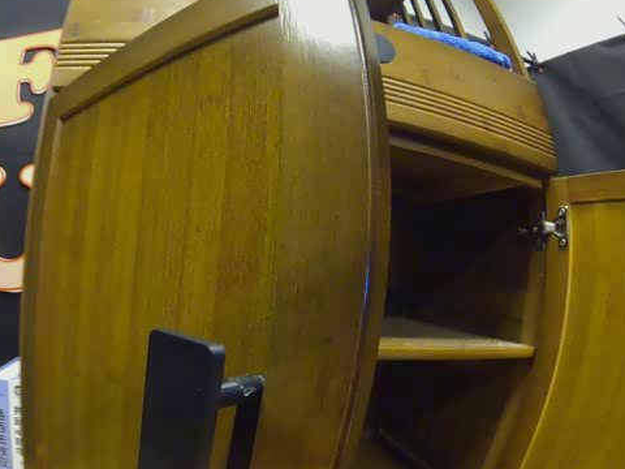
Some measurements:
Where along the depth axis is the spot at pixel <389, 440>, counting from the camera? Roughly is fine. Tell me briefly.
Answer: Close to 71 centimeters.
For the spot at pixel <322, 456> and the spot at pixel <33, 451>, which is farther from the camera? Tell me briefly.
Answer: My answer is the spot at pixel <33, 451>.
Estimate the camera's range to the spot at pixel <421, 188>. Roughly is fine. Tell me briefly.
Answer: That's 63 centimeters.
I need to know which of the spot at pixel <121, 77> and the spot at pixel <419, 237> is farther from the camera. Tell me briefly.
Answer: I think the spot at pixel <419, 237>.
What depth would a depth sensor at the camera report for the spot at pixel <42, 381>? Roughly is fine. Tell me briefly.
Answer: About 26 centimeters.
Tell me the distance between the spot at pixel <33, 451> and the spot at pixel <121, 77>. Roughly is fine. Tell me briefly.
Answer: About 36 centimeters.
